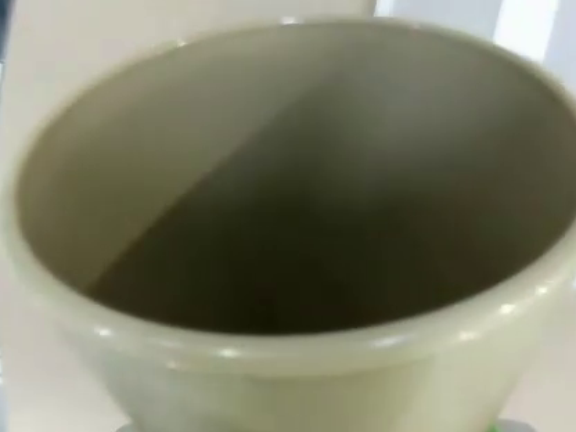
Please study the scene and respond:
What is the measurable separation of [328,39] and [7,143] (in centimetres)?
30.1

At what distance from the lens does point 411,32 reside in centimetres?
10.4

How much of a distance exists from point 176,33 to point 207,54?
213 millimetres

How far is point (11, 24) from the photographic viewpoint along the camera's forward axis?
0.985ft

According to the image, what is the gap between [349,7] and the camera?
0.293 m

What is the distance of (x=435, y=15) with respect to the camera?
29.1 centimetres

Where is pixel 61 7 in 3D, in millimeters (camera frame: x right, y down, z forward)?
(-154, -141, 297)

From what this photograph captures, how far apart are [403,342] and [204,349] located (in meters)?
0.019

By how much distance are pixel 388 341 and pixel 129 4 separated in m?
0.313

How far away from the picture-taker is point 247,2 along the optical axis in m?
0.294

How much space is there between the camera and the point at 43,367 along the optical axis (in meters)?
0.380

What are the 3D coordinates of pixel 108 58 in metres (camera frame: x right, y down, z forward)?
(-0.119, -0.103, 0.307)

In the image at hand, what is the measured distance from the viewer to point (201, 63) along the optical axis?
11.1 cm

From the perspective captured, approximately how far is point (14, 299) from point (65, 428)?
131mm

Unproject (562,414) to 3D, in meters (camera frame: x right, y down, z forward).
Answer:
(0.240, 0.175, 0.372)

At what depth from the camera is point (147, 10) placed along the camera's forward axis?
298 mm

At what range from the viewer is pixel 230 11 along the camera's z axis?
296 millimetres
